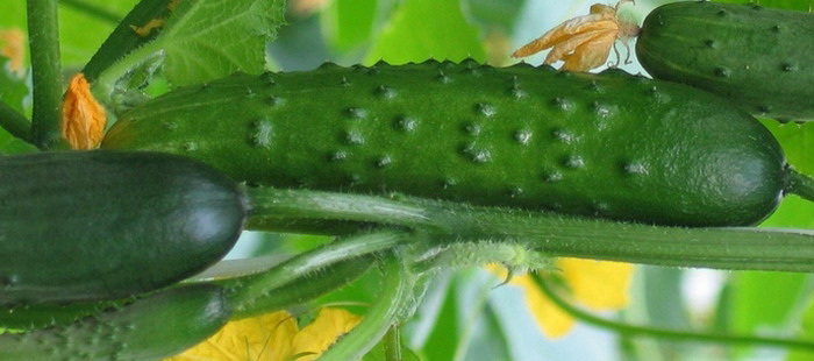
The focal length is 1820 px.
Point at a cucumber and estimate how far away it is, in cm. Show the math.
Location: (478, 140)
Opposite edges: (120, 117), (785, 163)
Apparent size = sqrt((785 - 120)^2 + (163 - 117)^2) = 667 px
True size: about 11.8 cm
Distance from the camera = focal length * true size / apparent size = 1820 * 11.8 / 667 = 32.2 cm
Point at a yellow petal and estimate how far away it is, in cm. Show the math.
Location: (561, 34)
Opposite edges: (512, 55), (605, 15)
Apparent size = sqrt((605 - 512)^2 + (55 - 15)^2) = 101 px
True size: about 1.9 cm
Distance from the camera = focal length * true size / apparent size = 1820 * 1.9 / 101 = 34.2 cm
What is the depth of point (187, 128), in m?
0.325
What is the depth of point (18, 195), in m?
0.289
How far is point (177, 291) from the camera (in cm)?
29.4
